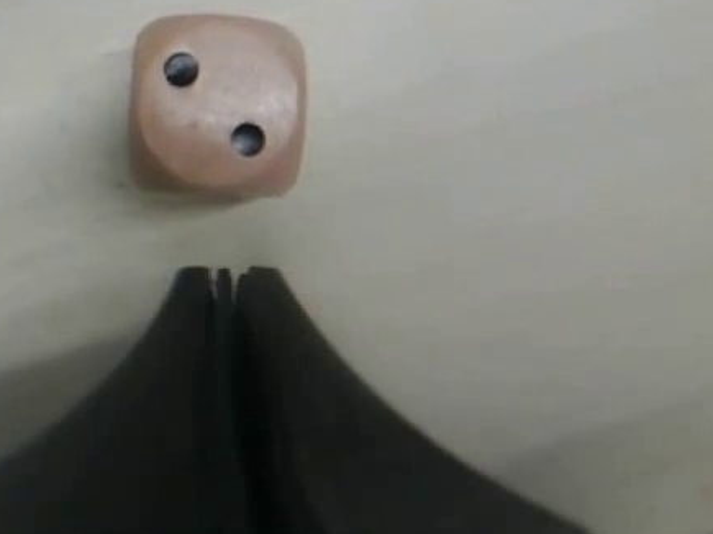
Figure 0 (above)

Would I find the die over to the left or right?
left

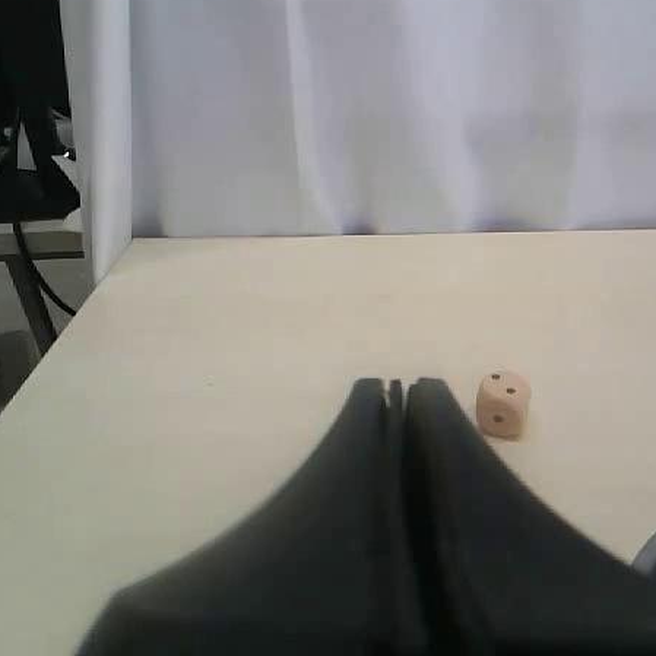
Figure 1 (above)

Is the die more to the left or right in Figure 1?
right

